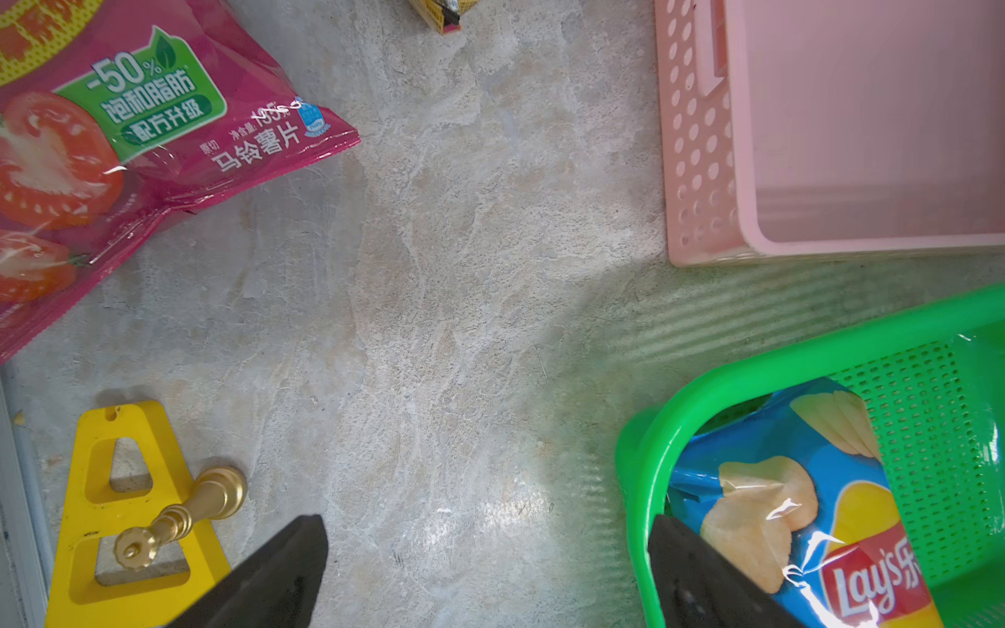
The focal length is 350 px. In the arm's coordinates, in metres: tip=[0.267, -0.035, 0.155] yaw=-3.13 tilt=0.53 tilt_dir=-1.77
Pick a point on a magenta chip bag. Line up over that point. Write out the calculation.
Magenta chip bag: pixel (155, 114)
Where the gripper would land: (465, 416)
Offset right in the image ~ -0.148 m
Offset up in the image ~ 0.148 m
Image right, in the arm's axes = (cos(yaw), sin(yaw)) = (cos(-3.13), sin(-3.13)) = (-1.000, -0.012)
Image up, in the arm's axes = (-sin(yaw), cos(yaw)) = (0.012, -1.000)
Move = offset right * image right + offset up * image up = -0.148 * (-1.000, -0.012) + 0.148 * (0.012, -1.000) = (0.150, -0.146) m
Goal = tip + move = (0.267, -0.035) + (0.150, -0.146) = (0.417, -0.181) m
Distance to move = sqrt(0.150**2 + (-0.146)**2) = 0.209 m
Lined up to begin with (within 0.02 m)? 0.209 >= 0.02, so no
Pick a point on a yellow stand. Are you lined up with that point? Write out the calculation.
Yellow stand: pixel (99, 511)
Where the gripper would land: (465, 416)
Offset right in the image ~ -0.213 m
Offset up in the image ~ -0.044 m
Image right, in the arm's axes = (cos(yaw), sin(yaw)) = (cos(-3.13), sin(-3.13)) = (-1.000, -0.012)
Image up, in the arm's axes = (-sin(yaw), cos(yaw)) = (0.012, -1.000)
Move = offset right * image right + offset up * image up = -0.213 * (-1.000, -0.012) + (-0.044) * (0.012, -1.000) = (0.212, 0.047) m
Goal = tip + move = (0.267, -0.035) + (0.212, 0.047) = (0.479, 0.012) m
Distance to move = sqrt(0.212**2 + 0.047**2) = 0.217 m
Lined up (within 0.02 m)? 0.217 >= 0.02, so no
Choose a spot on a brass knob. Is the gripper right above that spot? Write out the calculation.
Brass knob: pixel (214, 500)
Where the gripper would land: (465, 416)
Offset right in the image ~ -0.145 m
Offset up in the image ~ -0.037 m
Image right, in the arm's axes = (cos(yaw), sin(yaw)) = (cos(-3.13), sin(-3.13)) = (-1.000, -0.012)
Image up, in the arm's axes = (-sin(yaw), cos(yaw)) = (0.012, -1.000)
Move = offset right * image right + offset up * image up = -0.145 * (-1.000, -0.012) + (-0.037) * (0.012, -1.000) = (0.145, 0.039) m
Goal = tip + move = (0.267, -0.035) + (0.145, 0.039) = (0.412, 0.004) m
Distance to move = sqrt(0.145**2 + 0.039**2) = 0.150 m
Lined up (within 0.02 m)? 0.150 >= 0.02, so no
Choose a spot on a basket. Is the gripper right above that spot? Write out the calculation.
Basket: pixel (832, 114)
Where the gripper would land: (465, 416)
Offset right in the image ~ 0.277 m
Offset up in the image ~ 0.208 m
Image right, in the arm's axes = (cos(yaw), sin(yaw)) = (cos(-3.13), sin(-3.13)) = (-1.000, -0.012)
Image up, in the arm's axes = (-sin(yaw), cos(yaw)) = (0.012, -1.000)
Move = offset right * image right + offset up * image up = 0.277 * (-1.000, -0.012) + 0.208 * (0.012, -1.000) = (-0.275, -0.211) m
Goal = tip + move = (0.267, -0.035) + (-0.275, -0.211) = (-0.008, -0.246) m
Distance to move = sqrt((-0.275)**2 + (-0.211)**2) = 0.347 m
Lined up (within 0.02 m)? 0.347 >= 0.02, so no
